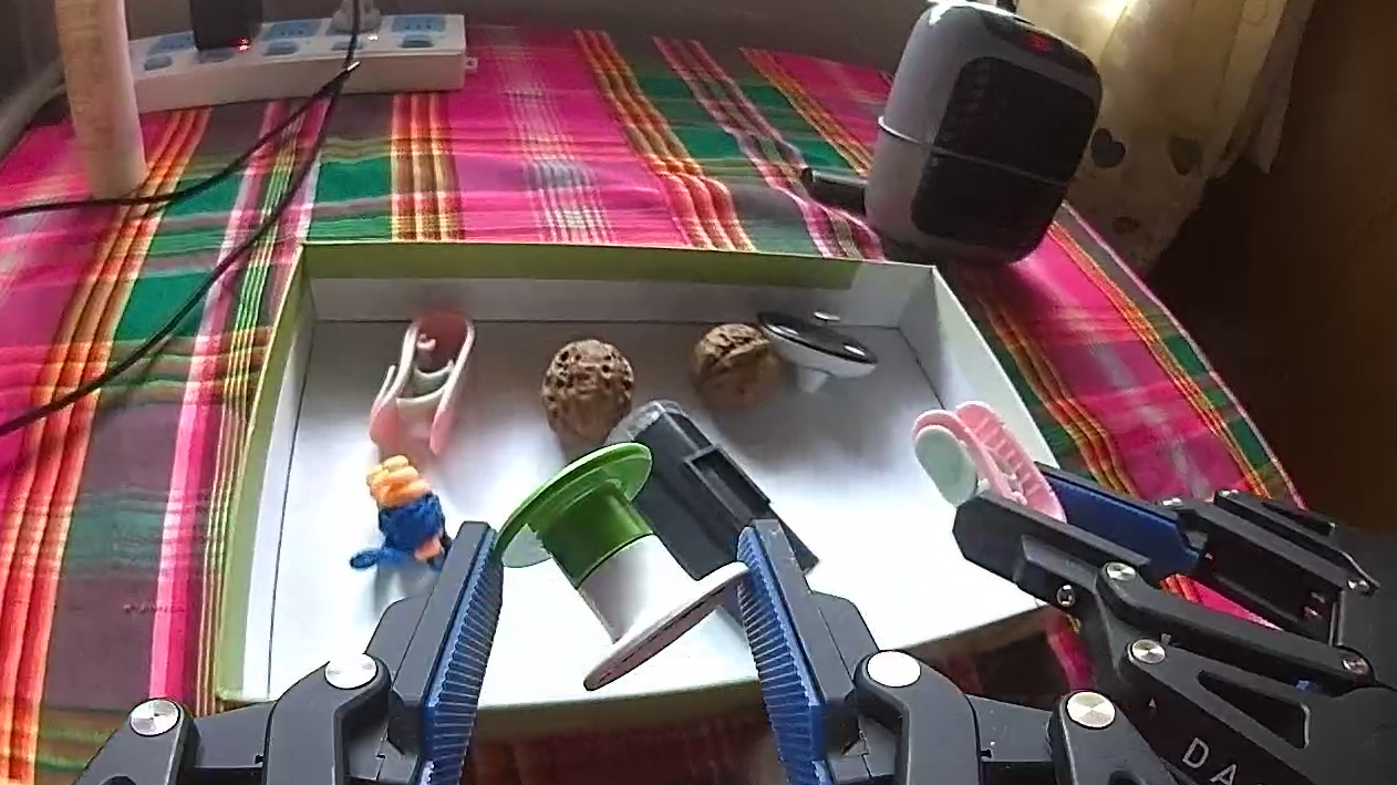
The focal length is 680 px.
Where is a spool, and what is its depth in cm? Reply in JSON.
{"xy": [578, 519], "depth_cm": 11.2}
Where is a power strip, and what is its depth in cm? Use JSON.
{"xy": [412, 49], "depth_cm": 35.2}
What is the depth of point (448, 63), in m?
0.360
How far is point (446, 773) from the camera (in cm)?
7.1
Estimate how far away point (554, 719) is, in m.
0.134
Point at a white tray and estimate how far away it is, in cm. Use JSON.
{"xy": [830, 454], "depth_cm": 22.6}
